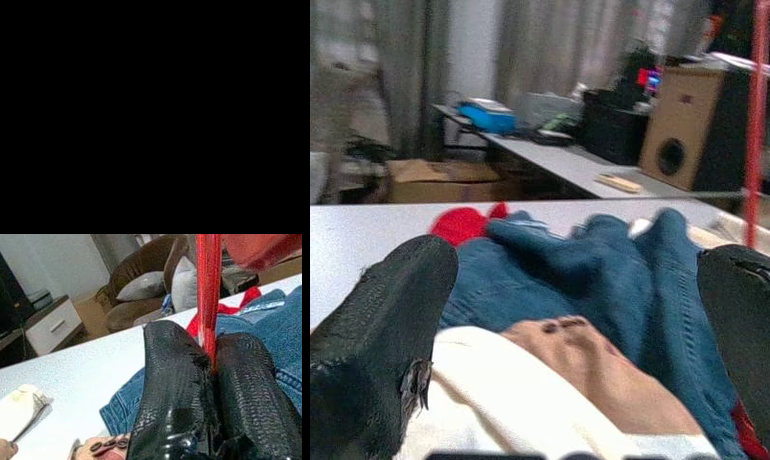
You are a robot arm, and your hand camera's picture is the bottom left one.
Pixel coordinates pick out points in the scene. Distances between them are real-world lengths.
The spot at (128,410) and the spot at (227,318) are 164 millimeters apart.
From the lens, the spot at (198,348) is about 87 millimeters away.
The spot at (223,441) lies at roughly 62 millimeters from the camera.
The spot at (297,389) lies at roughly 203 millimeters from the camera.
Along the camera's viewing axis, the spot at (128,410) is 376 millimeters out.
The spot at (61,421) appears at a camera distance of 513 millimeters.
